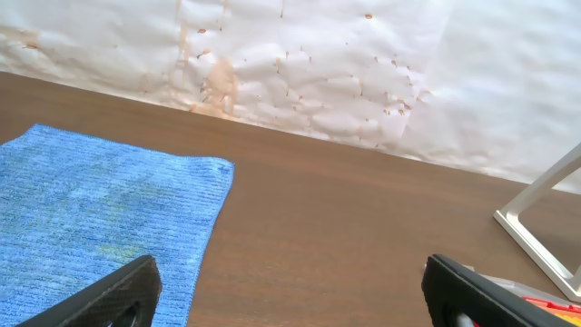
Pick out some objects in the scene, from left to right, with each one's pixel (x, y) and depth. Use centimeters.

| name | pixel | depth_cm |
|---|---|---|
| blue cloth | [75, 209] | 31.4 |
| white metal stand | [560, 169] | 41.3 |

